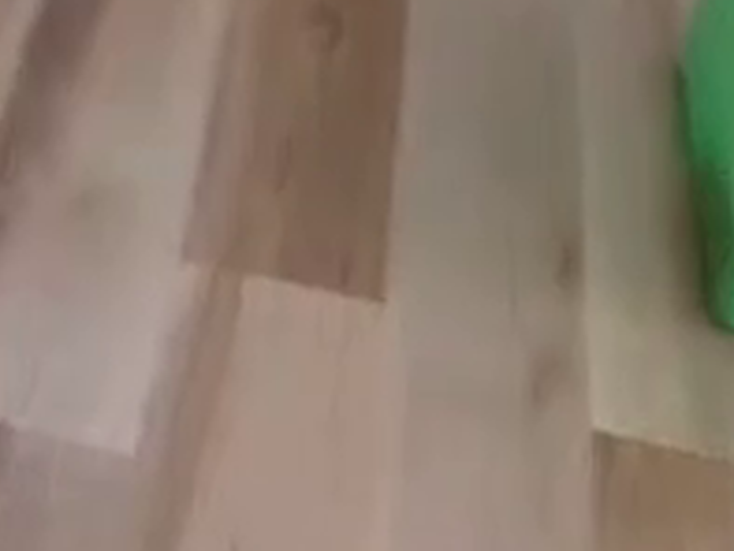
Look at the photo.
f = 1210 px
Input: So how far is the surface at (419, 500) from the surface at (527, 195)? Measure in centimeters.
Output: 9
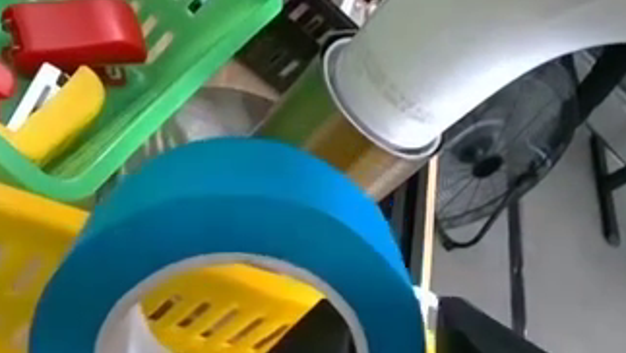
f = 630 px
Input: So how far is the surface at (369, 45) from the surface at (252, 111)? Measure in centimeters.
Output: 10
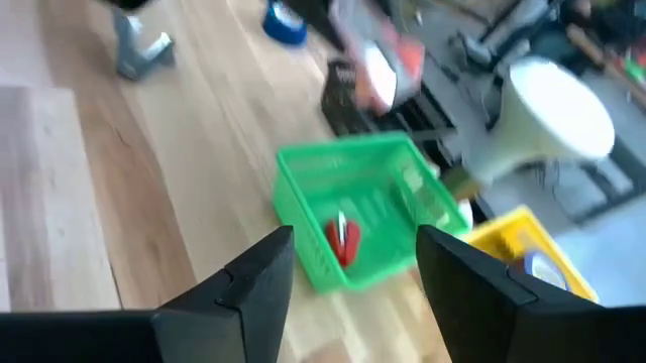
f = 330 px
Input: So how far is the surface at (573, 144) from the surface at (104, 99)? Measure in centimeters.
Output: 35
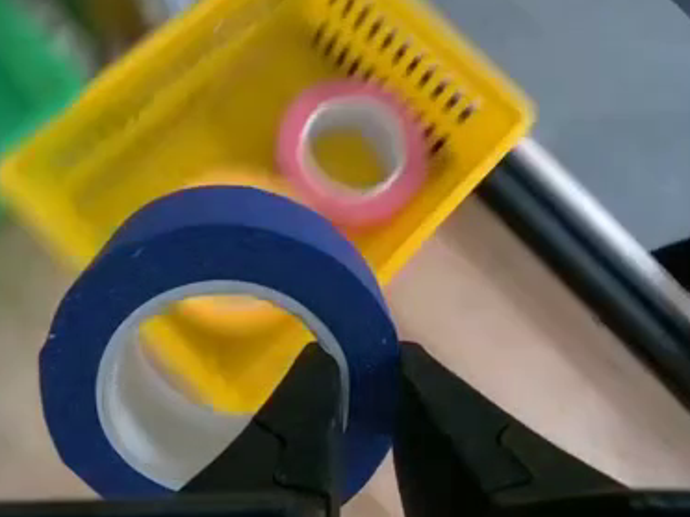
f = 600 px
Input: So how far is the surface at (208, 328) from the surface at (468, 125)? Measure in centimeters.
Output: 13
